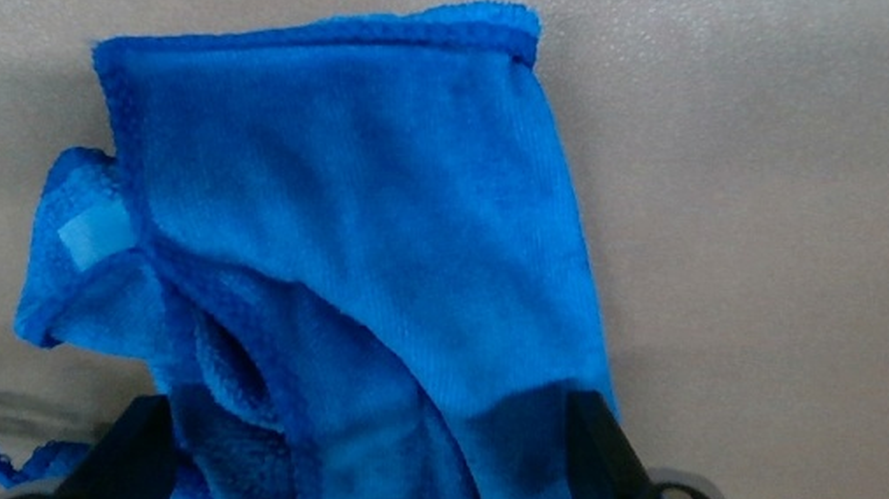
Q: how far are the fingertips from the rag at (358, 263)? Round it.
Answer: Roughly 5 centimetres.
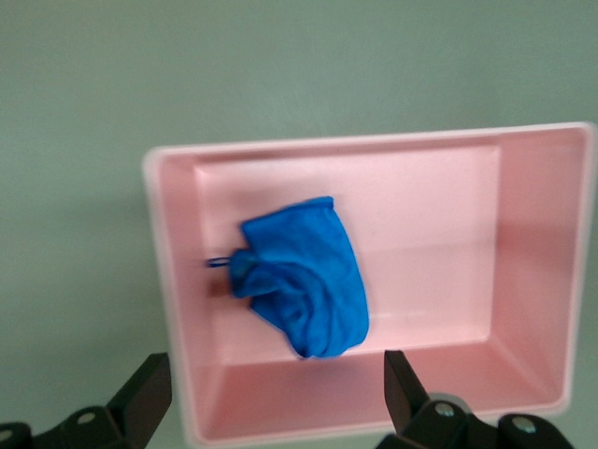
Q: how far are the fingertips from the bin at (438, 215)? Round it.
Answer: Roughly 26 centimetres.
